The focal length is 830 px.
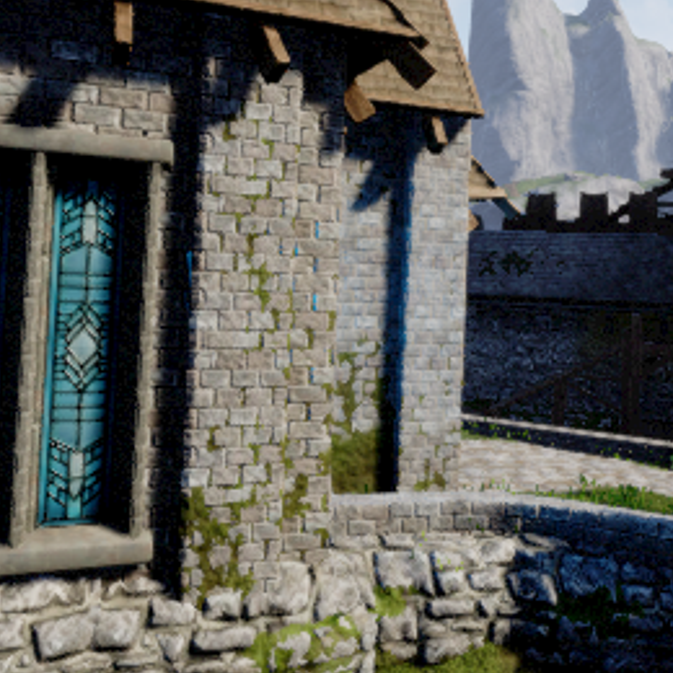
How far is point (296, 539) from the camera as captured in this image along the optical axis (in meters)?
8.74

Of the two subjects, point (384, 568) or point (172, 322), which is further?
point (384, 568)

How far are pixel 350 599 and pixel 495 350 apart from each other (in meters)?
25.4

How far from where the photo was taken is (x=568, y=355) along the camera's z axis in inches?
1273

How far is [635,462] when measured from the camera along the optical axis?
711 inches

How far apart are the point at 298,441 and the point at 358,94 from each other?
4.13m

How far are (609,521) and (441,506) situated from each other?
208cm

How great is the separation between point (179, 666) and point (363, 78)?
25.0 feet

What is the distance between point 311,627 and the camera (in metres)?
8.55

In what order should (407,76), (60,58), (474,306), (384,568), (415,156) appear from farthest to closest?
(474,306) > (415,156) > (384,568) > (407,76) > (60,58)

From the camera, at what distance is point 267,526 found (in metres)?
8.41

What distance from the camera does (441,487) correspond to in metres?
12.5

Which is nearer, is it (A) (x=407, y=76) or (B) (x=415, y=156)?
(A) (x=407, y=76)

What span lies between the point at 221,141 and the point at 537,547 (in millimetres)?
6395

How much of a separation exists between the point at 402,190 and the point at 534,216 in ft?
72.9

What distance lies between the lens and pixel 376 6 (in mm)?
8218

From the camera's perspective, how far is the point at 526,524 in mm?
10781

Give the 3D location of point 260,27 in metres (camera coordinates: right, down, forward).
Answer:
(-0.72, -2.98, 7.71)

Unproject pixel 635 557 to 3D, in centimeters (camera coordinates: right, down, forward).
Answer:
(365, 263, 1019)

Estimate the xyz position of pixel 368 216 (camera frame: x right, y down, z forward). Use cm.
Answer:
(50, -179, 1193)

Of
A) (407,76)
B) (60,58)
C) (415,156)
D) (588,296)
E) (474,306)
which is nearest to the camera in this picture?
(60,58)

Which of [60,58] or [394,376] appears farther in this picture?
[394,376]

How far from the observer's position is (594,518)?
10451 mm
